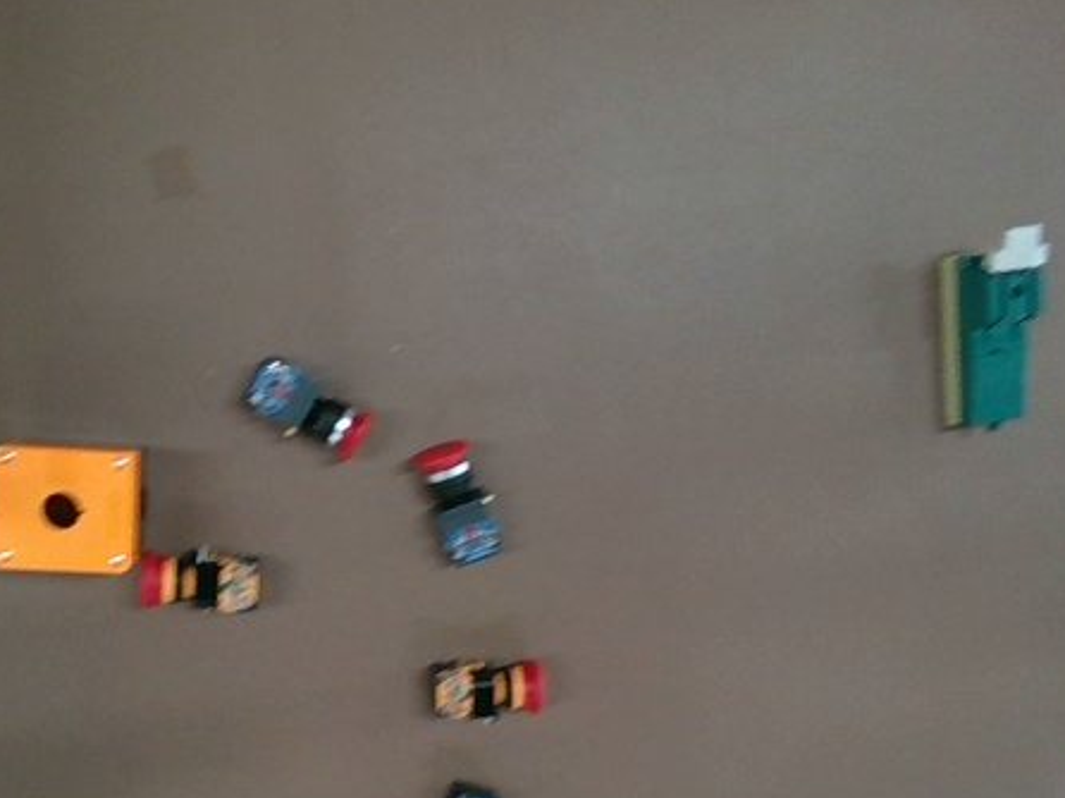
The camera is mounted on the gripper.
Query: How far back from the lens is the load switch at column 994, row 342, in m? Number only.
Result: 0.636
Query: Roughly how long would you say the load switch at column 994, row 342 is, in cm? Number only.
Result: 12.3
